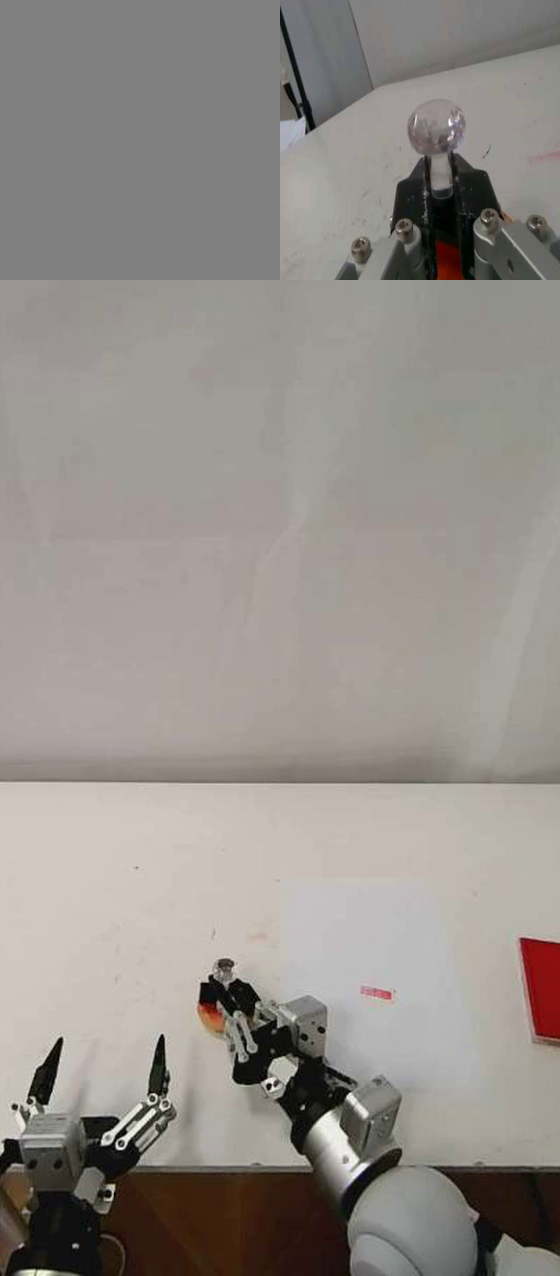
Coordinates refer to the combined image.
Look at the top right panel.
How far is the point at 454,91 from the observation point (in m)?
0.43

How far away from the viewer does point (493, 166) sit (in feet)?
0.72

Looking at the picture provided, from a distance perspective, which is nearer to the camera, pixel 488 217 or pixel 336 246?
pixel 488 217

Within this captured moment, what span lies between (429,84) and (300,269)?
0.40m

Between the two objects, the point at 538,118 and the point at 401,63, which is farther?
the point at 401,63

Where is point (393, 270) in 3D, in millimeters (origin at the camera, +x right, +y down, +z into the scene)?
(-8, 31, 75)

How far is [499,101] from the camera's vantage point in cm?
32.8

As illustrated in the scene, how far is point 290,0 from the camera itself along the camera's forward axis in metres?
0.87

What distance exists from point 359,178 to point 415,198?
18.4cm

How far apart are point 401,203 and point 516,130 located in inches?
7.52

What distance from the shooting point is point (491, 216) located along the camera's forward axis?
87mm

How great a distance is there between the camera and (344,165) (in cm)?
31.2

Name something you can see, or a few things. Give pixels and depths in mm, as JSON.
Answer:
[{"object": "knob", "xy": [436, 126], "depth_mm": 114}]

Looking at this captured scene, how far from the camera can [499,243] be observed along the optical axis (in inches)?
3.04

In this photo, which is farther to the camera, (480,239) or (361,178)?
(361,178)

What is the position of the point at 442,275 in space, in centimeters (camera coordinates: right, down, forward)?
(1.1, 5.2, 11.8)

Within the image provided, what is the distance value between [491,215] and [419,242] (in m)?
0.03

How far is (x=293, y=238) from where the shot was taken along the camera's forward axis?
0.22 metres
